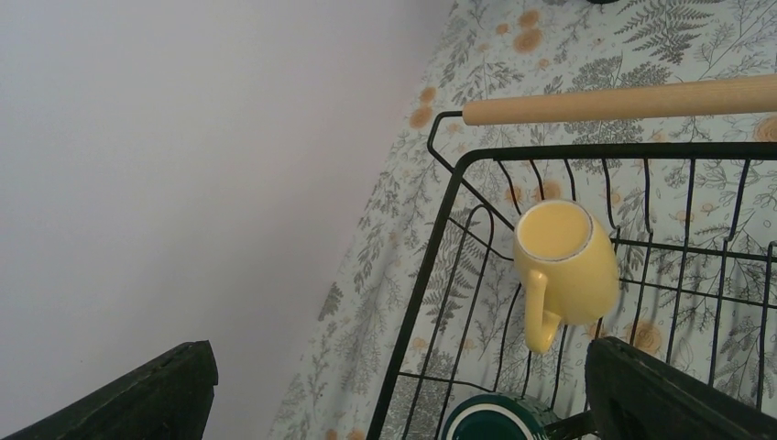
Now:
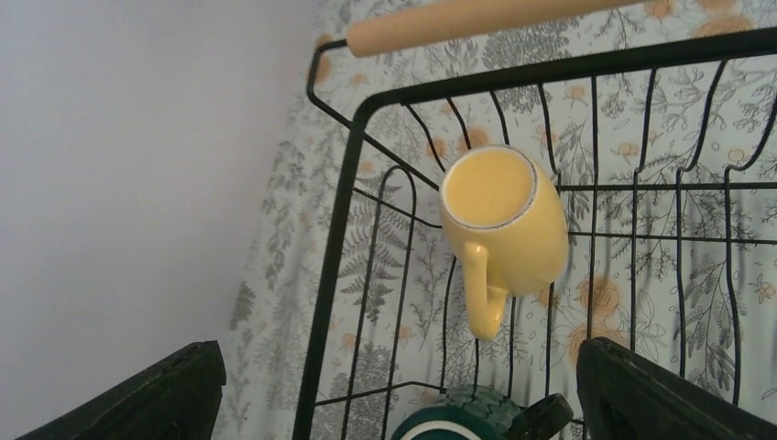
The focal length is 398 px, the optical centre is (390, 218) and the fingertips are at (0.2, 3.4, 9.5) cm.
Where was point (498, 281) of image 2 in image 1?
[554, 307]
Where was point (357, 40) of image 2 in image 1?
[471, 114]
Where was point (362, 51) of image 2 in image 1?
[473, 122]
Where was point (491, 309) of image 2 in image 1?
[545, 330]
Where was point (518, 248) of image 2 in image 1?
[572, 280]
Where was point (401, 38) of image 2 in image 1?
[505, 117]
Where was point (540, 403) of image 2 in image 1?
[577, 415]
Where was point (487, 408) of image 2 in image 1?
[534, 408]
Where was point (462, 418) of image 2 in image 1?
[511, 406]
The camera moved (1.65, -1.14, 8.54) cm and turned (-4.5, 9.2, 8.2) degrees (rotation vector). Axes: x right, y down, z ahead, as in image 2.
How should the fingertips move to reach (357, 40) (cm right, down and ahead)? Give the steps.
Same point in image 1: (471, 114)
Lens distortion: small
Corrected for the turn = (471, 114) rotated by (4.5, -9.2, -8.2) degrees = (389, 76)
Disparity in y = 76 − 40 = 36 px
Pixels from centre = 76 − 218 = -142 px
Depth = (focal length × move down − pixels from centre × move ahead) / disparity = (398 × (-1.14) − (-142) × 8.54) / 36 = (-453.72 − (-1212.68)) / 36 = 758.96 / 36 = 21.1 cm
Right of the camera = (x − centre x) × depth / focal length = (357 − 390) × 21.1 / 398 = -1.7 cm
Down from the camera = (y − centre y) × depth / focal length = (40 − 218) × 21.1 / 398 = -9.4 cm
Offset = (right, down, depth) − fingertips = (-1.7, -9.4, 21.1) − (0.2, 3.4, 9.5) = (-1.9, -12.8, 11.6) cm
Would closing now pinch that exact spot? no
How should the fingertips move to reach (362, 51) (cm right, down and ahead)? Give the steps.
Same point in image 1: (473, 122)
Lens distortion: small
Corrected for the turn = (473, 122) rotated by (4.5, -9.2, -8.2) degrees = (393, 84)
Disparity in y = 84 − 51 = 33 px
Pixels from centre = 84 − 218 = -134 px
Depth = (focal length × move down − pixels from centre × move ahead) / disparity = (398 × (-1.14) − (-134) × 8.54) / 33 = (-453.72 − (-1144.36)) / 33 = 690.64 / 33 = 20.9 cm
Right of the camera = (x − centre x) × depth / focal length = (362 − 390) × 20.9 / 398 = -1.5 cm
Down from the camera = (y − centre y) × depth / focal length = (51 − 218) × 20.9 / 398 = -8.8 cm
Offset = (right, down, depth) − fingertips = (-1.5, -8.8, 20.9) − (0.2, 3.4, 9.5) = (-1.7, -12.2, 11.4) cm
Would closing now pinch that exact spot? no
